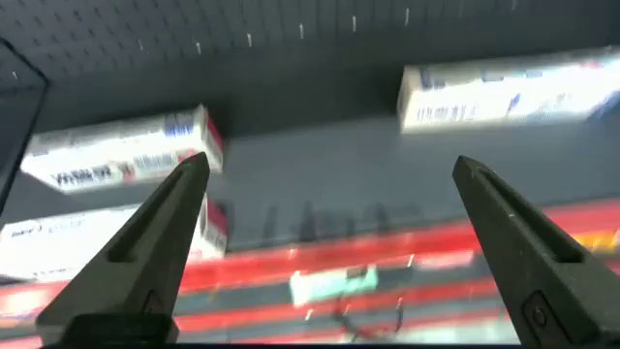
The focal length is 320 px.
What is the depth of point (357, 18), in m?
0.453
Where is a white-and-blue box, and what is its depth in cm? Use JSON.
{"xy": [509, 92], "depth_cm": 31.6}
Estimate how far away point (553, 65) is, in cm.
31.3
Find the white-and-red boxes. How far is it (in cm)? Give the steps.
Pixel: (122, 154)
Edge pixels: (116, 121), (125, 183)
Size in pixels = sqrt((125 - 116)^2 + (183 - 121)^2) = 63 px
Real size: about 7.4 cm
Distance = focal length * real size / size in pixels = 320 * 7.4 / 63 = 37.6 cm
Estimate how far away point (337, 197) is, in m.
0.337
